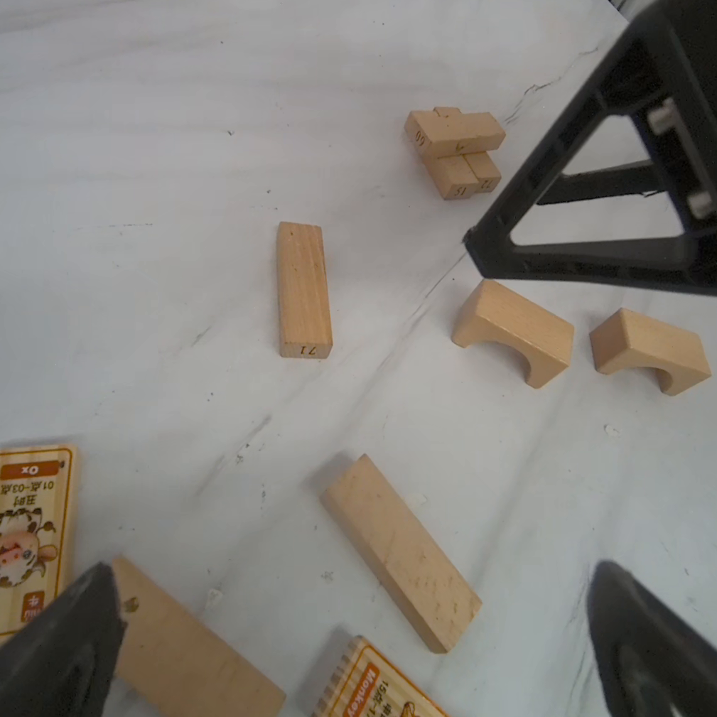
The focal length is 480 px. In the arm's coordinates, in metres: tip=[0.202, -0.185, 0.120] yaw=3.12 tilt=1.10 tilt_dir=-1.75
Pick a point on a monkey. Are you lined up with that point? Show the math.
Monkey: pixel (388, 710)
Where the gripper would land if it went straight down: (264, 635)
Error right in the picture ≈ 0.043 m
Error up in the picture ≈ -0.021 m
Picture right, in the arm's axes = (cos(yaw), sin(yaw)) = (cos(3.12), sin(3.12)) = (-1.000, 0.022)
Picture up, in the arm's axes = (-sin(yaw), cos(yaw)) = (-0.022, -1.000)
Move = error right × picture right + error up × picture up = 0.043 × (-1.000, 0.022) + (-0.021) × (-0.022, -1.000) = (-0.043, 0.022) m
New position = tip + move = (0.202, -0.185) + (-0.043, 0.022) = (0.159, -0.163) m
Distance to move = √((-0.043)² + 0.022²) = 0.048 m
Lined up (within 0.02 m)? 0.048 ≥ 0.02, so no
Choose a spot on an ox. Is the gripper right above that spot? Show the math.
Ox: pixel (15, 539)
Where the gripper would land if it went straight down: (264, 635)
Error right in the picture ≈ -0.091 m
Error up in the picture ≈ 0.024 m
Picture right, in the arm's axes = (cos(yaw), sin(yaw)) = (cos(3.12), sin(3.12)) = (-1.000, 0.022)
Picture up, in the arm's axes = (-sin(yaw), cos(yaw)) = (-0.022, -1.000)
Move = error right × picture right + error up × picture up = -0.091 × (-1.000, 0.022) + 0.024 × (-0.022, -1.000) = (0.090, -0.026) m
New position = tip + move = (0.202, -0.185) + (0.090, -0.026) = (0.292, -0.211) m
Distance to move = √(0.090² + (-0.026)²) = 0.094 m
Lined up (within 0.02 m)? 0.094 ≥ 0.02, so no
